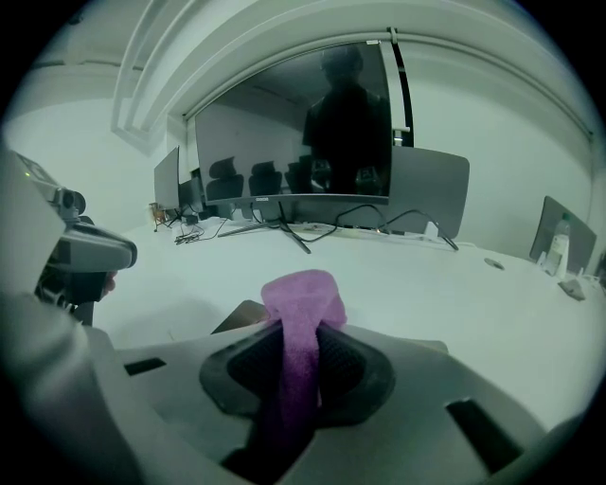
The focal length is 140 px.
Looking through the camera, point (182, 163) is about 39.7 inches away.
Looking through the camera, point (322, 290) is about 4.2 inches away.
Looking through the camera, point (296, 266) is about 10.1 inches away.
